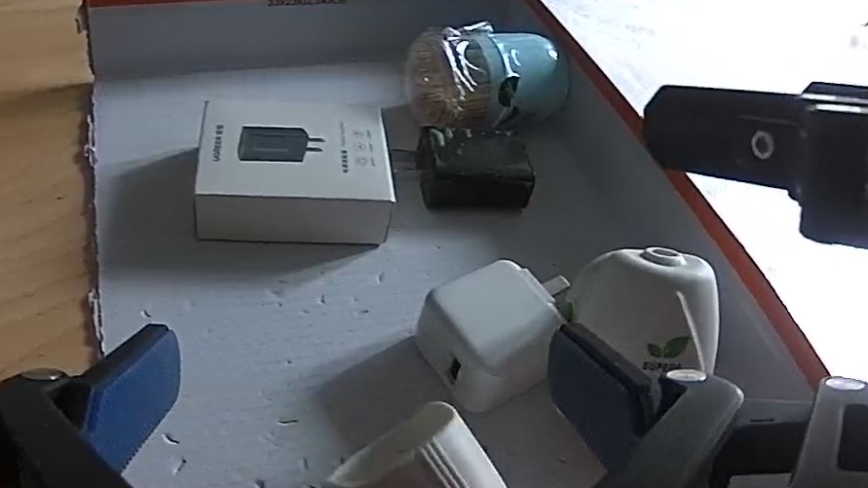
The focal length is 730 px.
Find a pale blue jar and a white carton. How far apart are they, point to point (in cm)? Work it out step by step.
Pale blue jar: at (493, 73), depth ≈ 32.0 cm
White carton: at (295, 178), depth ≈ 27.4 cm
Difference across the image ≈ 9.5 cm
Depth difference = 32.0 - 27.4 = 4.6 cm
Distance = sqrt(difference across the image^2 + depth difference^2) = sqrt(9.5^2 + 4.6^2) = 10.6 cm
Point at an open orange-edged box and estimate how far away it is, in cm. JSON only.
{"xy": [685, 195], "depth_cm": 27.4}
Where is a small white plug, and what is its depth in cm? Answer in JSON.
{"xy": [488, 334], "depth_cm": 23.0}
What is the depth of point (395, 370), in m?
0.25
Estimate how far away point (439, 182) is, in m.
0.30
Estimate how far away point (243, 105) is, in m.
0.30
